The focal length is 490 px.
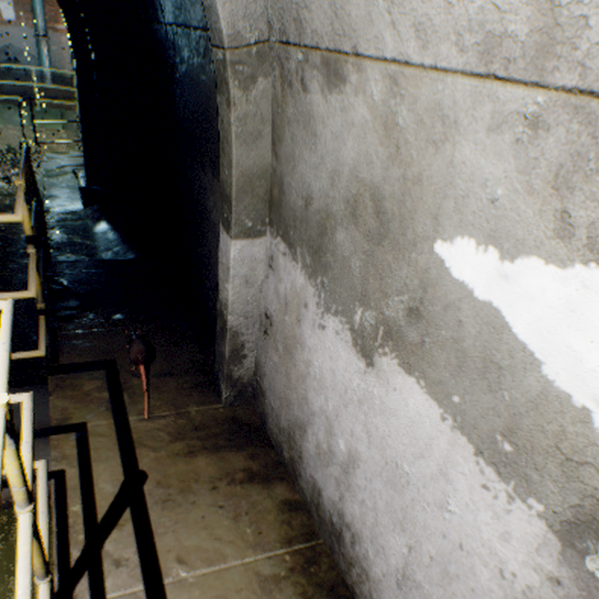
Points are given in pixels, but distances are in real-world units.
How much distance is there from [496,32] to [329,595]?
233 centimetres

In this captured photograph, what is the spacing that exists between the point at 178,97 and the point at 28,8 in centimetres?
1977

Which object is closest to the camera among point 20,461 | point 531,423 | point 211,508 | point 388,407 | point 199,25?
point 531,423

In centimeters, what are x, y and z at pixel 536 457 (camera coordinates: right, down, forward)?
(63, 43, 131)

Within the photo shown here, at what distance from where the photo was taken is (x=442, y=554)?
1.68 m

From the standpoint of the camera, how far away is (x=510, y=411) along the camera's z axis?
1.39 meters

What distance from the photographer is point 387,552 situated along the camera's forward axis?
1996 millimetres

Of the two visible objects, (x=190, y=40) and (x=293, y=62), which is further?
(x=190, y=40)

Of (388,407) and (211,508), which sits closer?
(388,407)

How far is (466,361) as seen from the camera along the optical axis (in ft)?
5.02

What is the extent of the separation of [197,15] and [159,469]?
9.89 ft

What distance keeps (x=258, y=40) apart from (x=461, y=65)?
1411 millimetres

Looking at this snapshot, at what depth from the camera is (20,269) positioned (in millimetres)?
7054

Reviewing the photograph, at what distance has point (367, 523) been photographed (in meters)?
2.13

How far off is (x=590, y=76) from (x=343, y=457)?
1.75 meters

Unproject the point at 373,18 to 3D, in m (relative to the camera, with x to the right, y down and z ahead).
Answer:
(0.22, -0.86, 1.70)

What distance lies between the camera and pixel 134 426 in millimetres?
3111

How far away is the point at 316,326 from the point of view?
8.12ft

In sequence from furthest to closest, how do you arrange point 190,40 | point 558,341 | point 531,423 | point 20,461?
point 190,40, point 20,461, point 531,423, point 558,341

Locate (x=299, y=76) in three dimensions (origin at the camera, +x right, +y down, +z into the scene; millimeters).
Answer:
(-14, -952, 2306)

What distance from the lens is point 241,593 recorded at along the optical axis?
7.19 ft

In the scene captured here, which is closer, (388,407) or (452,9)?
(452,9)

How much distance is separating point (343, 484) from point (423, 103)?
5.46 feet
